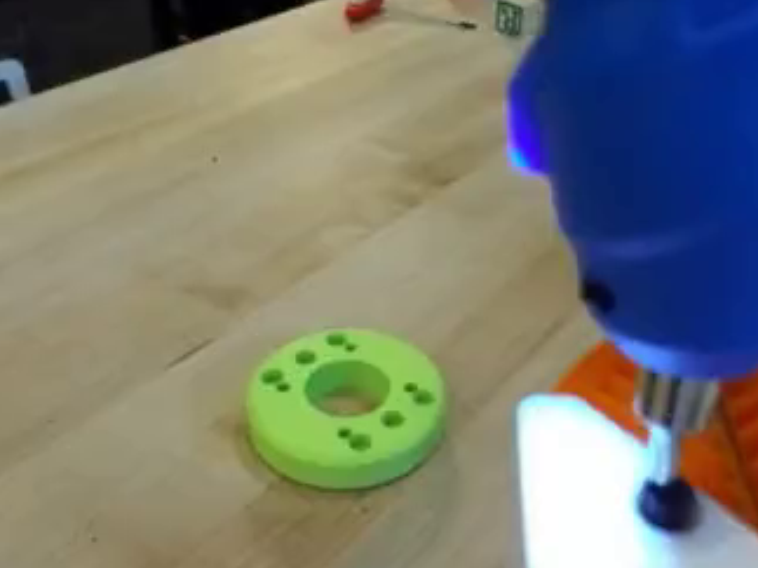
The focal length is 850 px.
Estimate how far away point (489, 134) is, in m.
0.652
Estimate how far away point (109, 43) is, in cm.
288.4
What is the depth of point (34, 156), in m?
0.571
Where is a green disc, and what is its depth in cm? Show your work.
Pixel: (346, 390)
Opposite edges: (247, 408), (444, 408)
Size in pixels = 444 − 247 = 197 px
Real size ≈ 8.5 cm
Distance = focal length × real size ÷ size in pixels = 850 × 8.5 ÷ 197 = 36.7 cm
